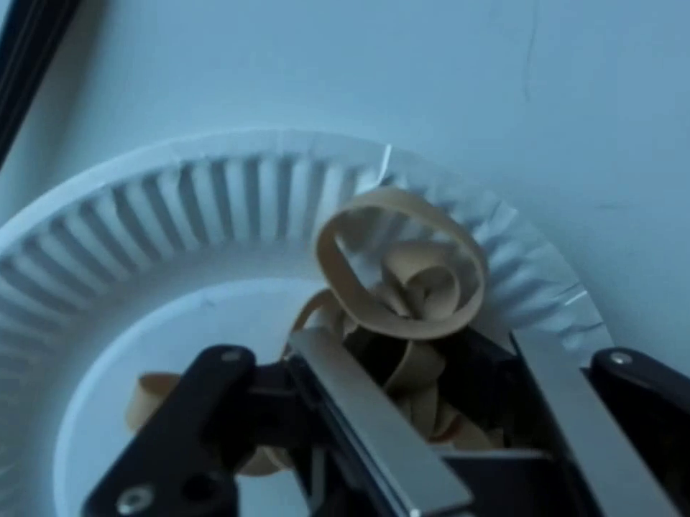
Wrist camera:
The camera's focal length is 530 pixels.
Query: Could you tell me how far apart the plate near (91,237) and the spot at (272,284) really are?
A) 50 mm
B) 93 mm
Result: A
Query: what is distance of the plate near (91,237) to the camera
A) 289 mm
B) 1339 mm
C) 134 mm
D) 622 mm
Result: C
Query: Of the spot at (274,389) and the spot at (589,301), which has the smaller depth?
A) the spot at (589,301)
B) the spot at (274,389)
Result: B
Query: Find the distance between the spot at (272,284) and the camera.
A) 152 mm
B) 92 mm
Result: A
